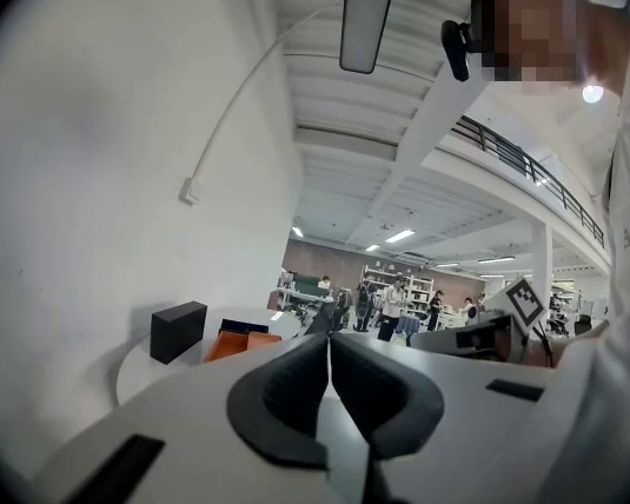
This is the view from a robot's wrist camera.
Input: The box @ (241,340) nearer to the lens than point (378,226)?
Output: yes
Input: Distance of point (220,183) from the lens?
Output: I'd estimate 84 cm.
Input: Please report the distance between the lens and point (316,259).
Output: I'd estimate 424 cm.
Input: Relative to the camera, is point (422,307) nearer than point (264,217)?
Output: no
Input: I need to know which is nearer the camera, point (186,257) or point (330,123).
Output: Point (186,257) is the nearer one.
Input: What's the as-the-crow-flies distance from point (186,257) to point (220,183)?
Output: I get 41 cm.
